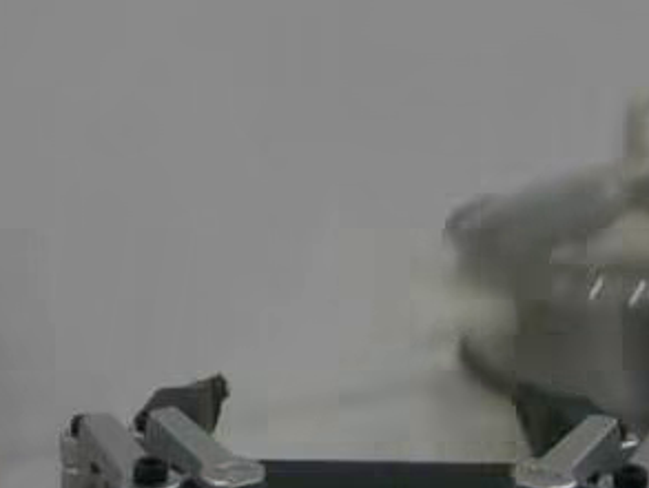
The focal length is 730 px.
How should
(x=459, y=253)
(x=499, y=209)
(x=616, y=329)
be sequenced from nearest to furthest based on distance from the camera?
(x=616, y=329), (x=459, y=253), (x=499, y=209)

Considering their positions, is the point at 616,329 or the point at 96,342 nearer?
the point at 616,329

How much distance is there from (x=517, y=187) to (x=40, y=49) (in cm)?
48.5

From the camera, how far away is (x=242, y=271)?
73.7cm

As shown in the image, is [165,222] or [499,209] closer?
[499,209]

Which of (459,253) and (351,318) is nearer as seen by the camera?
(459,253)

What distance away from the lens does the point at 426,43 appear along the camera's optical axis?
2.321ft

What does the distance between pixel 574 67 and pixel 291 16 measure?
0.29 m

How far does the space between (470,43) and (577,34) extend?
108 millimetres

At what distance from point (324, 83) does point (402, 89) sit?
77 mm

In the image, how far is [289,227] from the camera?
0.73 metres

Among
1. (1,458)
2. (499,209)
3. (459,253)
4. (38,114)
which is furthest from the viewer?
(1,458)

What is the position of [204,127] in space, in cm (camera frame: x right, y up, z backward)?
(-11.6, 11.3, -70.9)

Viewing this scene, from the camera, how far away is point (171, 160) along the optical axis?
713mm

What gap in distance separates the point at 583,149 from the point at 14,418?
2.095 feet

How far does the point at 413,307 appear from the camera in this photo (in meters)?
0.76

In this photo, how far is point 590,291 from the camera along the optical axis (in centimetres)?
30.9

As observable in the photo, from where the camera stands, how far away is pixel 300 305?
747mm

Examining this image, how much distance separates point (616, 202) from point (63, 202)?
1.656 feet

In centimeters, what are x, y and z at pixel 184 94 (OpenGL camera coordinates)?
(-13.4, 14.5, -70.2)

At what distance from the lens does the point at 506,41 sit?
0.71m

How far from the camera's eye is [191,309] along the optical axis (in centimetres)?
74.0

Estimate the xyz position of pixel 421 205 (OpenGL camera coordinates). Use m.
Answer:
(0.099, 0.040, -0.736)
